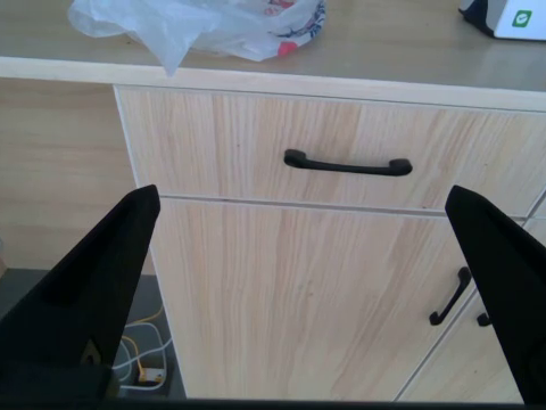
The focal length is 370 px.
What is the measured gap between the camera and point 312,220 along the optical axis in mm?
432

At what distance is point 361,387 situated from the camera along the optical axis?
69.7cm

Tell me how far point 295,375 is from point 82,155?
760 millimetres

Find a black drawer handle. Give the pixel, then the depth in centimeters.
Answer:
(347, 165), 37.0 centimeters

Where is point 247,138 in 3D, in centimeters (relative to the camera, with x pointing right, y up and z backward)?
(-2.5, 6.6, -37.3)

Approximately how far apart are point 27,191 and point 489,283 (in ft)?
4.04

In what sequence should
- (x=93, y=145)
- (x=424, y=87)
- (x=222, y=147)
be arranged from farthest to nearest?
(x=93, y=145) > (x=222, y=147) > (x=424, y=87)

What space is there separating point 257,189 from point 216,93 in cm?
11.4

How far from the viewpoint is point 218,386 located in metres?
0.76

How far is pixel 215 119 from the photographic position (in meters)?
0.36

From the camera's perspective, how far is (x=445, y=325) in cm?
52.4

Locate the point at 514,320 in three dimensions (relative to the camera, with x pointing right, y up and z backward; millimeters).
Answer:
(59, -28, -88)

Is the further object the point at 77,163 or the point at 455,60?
the point at 77,163

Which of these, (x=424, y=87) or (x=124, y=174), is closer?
(x=424, y=87)

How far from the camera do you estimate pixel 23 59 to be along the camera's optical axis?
1.022 feet

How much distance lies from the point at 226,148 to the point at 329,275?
0.22 meters

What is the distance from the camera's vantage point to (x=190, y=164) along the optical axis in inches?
15.61

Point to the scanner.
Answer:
(530, 17)

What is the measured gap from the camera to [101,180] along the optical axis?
40.53 inches
